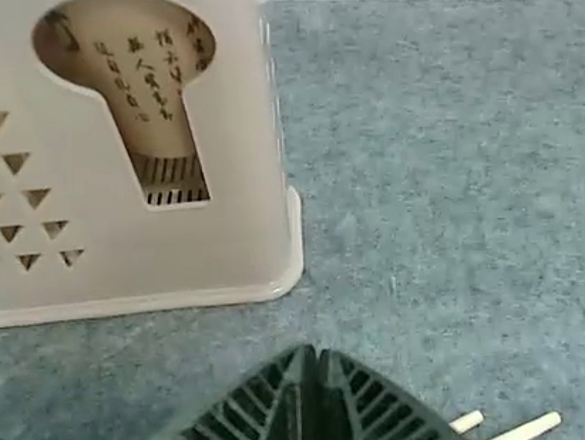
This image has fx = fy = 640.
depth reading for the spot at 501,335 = 240 millimetres
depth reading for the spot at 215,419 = 104 millimetres
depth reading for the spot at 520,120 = 333 millimetres
